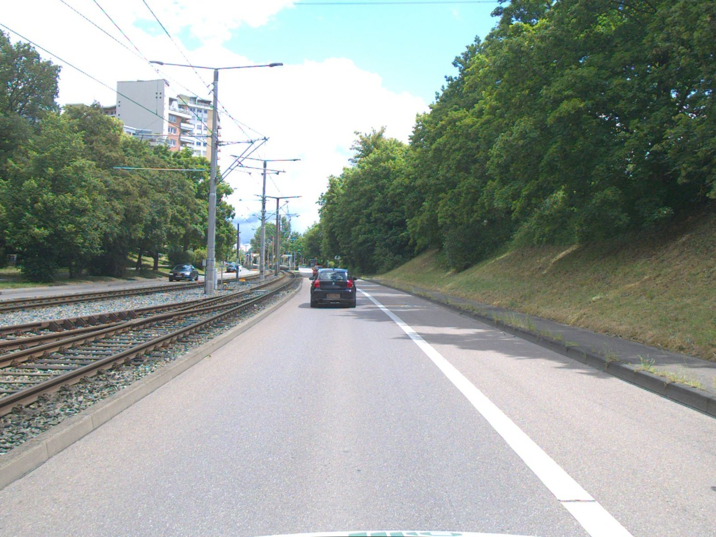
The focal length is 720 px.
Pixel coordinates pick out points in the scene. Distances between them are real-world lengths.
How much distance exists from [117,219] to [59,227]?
640 cm

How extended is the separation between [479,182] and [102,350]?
3408cm

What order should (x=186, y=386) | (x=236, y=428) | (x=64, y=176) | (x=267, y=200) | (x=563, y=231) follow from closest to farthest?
(x=236, y=428) → (x=186, y=386) → (x=563, y=231) → (x=64, y=176) → (x=267, y=200)

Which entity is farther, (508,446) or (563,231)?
(563,231)

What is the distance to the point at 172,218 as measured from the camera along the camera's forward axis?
67.5 m

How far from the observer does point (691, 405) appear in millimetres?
8205

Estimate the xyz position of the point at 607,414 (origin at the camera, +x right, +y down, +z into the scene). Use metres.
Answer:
(2.66, 1.48, 7.68)

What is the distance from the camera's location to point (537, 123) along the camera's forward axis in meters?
25.2

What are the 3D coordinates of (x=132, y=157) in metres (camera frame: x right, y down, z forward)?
(-19.51, -9.14, 62.80)

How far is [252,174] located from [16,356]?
25.2 metres

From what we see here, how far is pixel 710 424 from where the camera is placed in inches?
284

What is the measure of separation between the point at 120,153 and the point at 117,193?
189 inches

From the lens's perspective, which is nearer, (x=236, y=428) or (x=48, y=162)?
(x=236, y=428)

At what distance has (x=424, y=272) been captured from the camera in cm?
6112

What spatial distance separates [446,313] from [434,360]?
40.5ft

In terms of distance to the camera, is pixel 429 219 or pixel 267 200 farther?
pixel 267 200

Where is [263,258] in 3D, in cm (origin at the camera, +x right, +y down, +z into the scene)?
(-871, -90, 6659)

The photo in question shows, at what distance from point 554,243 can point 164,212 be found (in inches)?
1436

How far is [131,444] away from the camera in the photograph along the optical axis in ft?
20.4

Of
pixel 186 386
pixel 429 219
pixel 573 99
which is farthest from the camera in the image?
pixel 429 219

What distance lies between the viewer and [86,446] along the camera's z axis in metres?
6.08

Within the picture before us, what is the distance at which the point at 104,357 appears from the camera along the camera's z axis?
1223cm

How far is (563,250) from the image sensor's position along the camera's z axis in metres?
31.4
